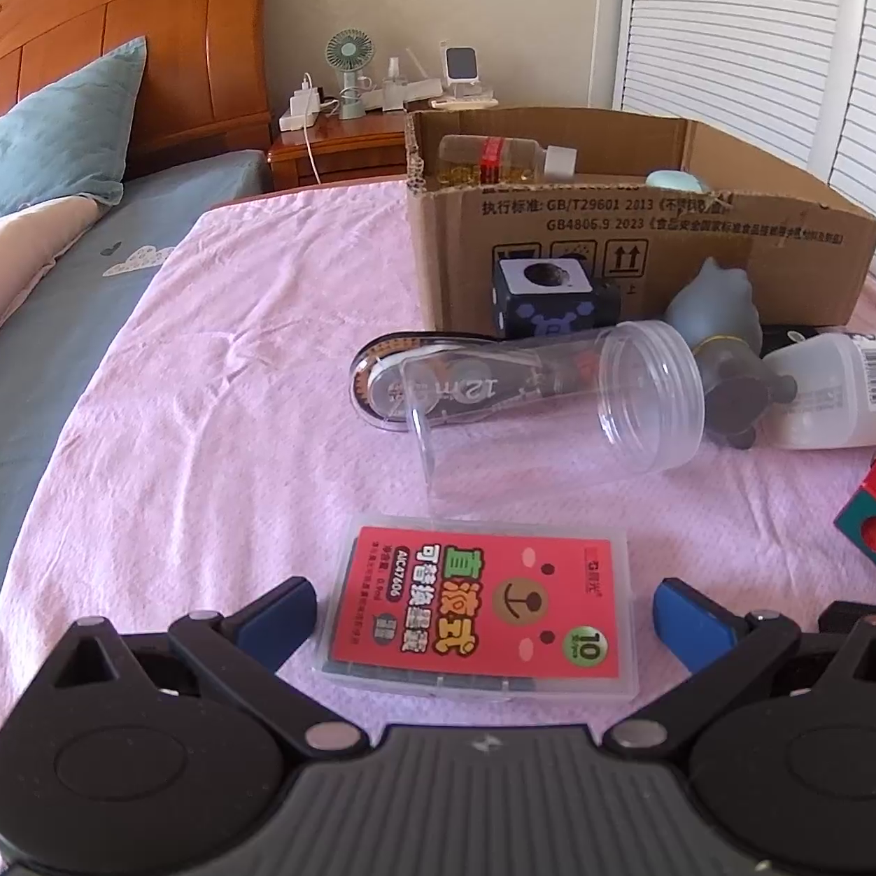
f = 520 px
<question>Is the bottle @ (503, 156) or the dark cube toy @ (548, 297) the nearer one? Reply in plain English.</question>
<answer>From the camera's viewpoint, the closer of the bottle @ (503, 156) and the dark cube toy @ (548, 297) is the dark cube toy.</answer>
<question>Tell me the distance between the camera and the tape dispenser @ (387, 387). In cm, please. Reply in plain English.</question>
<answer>The distance from the camera to the tape dispenser @ (387, 387) is 18.2 centimeters.</answer>
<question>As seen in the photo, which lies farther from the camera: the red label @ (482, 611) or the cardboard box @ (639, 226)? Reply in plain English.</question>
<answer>Of the red label @ (482, 611) and the cardboard box @ (639, 226), the more distant from the viewpoint is the cardboard box.</answer>
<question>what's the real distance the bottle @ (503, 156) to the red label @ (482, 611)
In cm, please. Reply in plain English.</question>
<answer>The 3D distance between the bottle @ (503, 156) and the red label @ (482, 611) comes to 28.5 centimeters.</answer>
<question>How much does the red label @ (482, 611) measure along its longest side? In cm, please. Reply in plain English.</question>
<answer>The longest measurement of the red label @ (482, 611) is around 7.8 centimeters.</answer>
